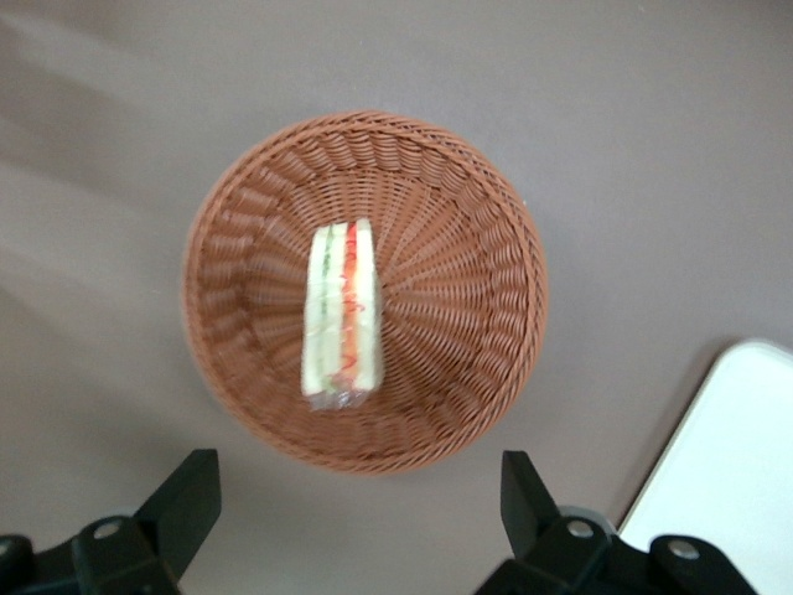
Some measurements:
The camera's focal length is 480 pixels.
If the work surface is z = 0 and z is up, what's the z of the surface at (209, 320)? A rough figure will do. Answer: 4 cm
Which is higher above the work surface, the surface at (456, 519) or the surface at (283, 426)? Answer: The surface at (283, 426)
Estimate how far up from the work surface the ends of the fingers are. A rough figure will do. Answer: 28 cm
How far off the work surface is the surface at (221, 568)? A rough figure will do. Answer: 0 cm
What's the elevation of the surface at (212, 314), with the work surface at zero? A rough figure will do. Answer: 4 cm
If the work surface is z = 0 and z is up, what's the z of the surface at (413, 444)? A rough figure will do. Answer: 5 cm
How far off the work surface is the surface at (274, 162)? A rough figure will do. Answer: 4 cm
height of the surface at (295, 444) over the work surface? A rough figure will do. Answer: 5 cm
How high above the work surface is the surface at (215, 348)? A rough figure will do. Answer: 4 cm
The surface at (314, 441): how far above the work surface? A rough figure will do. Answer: 4 cm
